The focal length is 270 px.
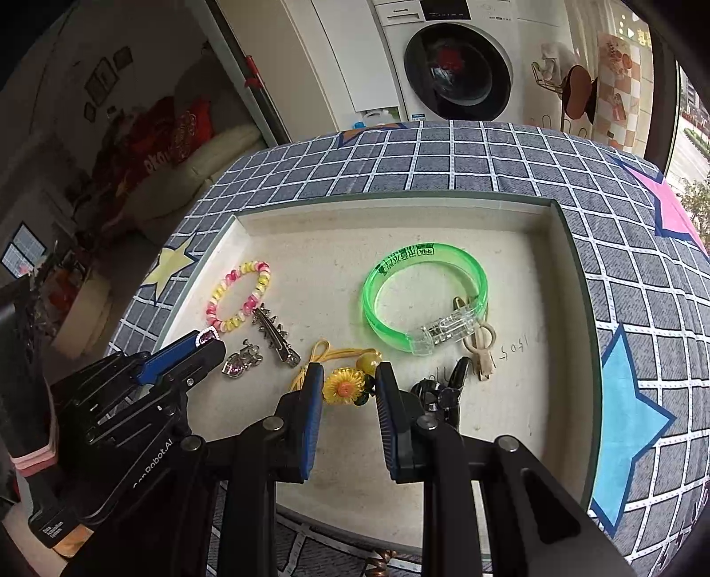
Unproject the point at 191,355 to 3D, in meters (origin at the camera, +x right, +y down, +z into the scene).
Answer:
(-0.096, 0.032, 0.147)

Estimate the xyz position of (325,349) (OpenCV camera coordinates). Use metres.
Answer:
(-0.014, 0.029, 0.169)

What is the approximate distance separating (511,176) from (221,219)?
0.356m

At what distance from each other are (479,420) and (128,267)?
98.94 inches

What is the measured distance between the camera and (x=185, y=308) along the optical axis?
0.210 meters

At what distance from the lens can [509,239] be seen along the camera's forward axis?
0.567 ft

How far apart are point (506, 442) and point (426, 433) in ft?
0.082

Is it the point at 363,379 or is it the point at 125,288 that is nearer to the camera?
the point at 363,379

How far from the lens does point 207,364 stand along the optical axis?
0.152 m

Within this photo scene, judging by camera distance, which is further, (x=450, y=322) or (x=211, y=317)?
(x=211, y=317)

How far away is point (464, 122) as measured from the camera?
0.292 metres

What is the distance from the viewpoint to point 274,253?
0.242 meters

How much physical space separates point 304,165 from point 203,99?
1.458m

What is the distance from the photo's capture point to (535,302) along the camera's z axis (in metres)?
0.143

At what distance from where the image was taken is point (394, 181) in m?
0.257

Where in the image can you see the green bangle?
[424,295]

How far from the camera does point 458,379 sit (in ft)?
0.400
